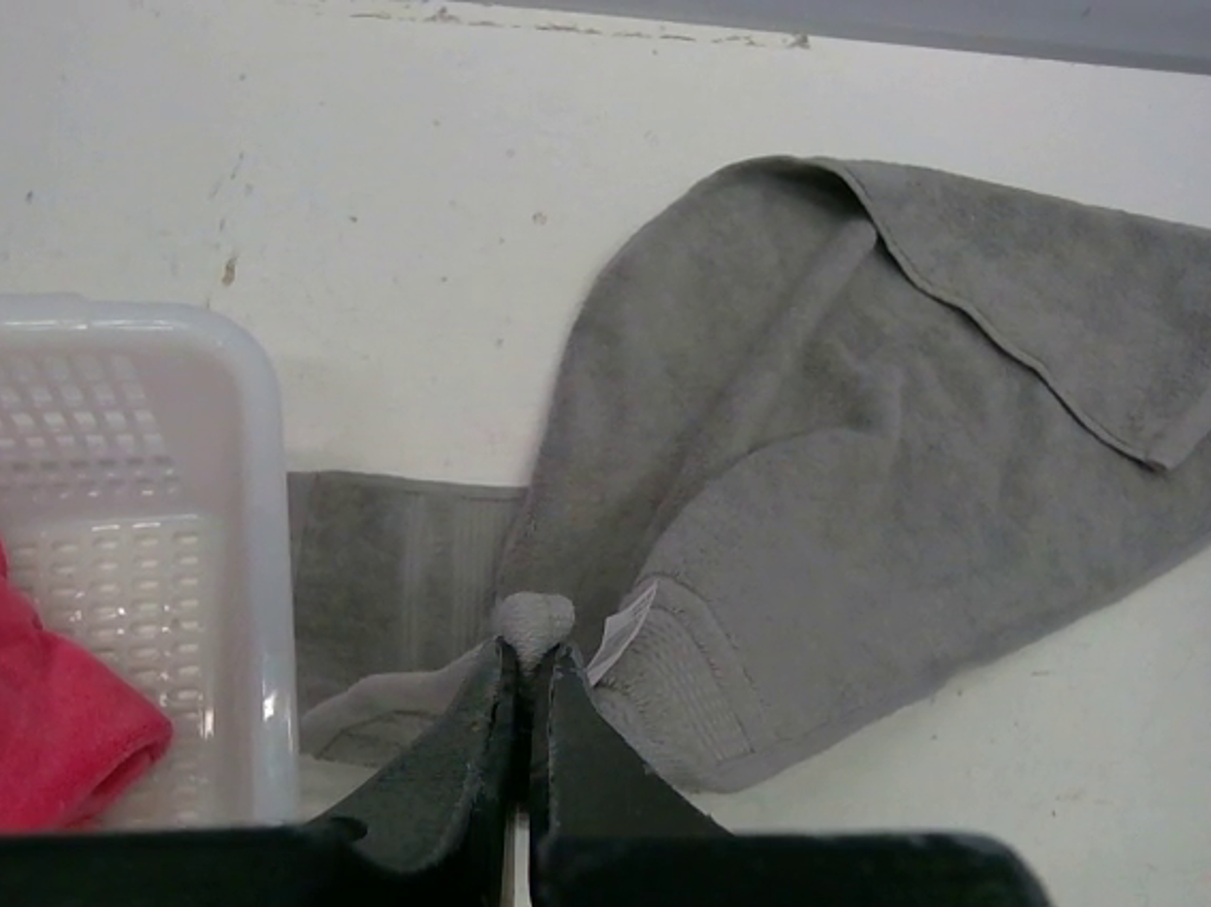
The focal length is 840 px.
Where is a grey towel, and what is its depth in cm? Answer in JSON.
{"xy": [891, 417], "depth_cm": 44.6}
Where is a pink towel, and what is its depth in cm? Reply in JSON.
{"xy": [11, 730], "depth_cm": 26.7}
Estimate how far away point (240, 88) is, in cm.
44.6
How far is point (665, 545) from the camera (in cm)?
37.7
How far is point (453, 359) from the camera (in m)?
0.411
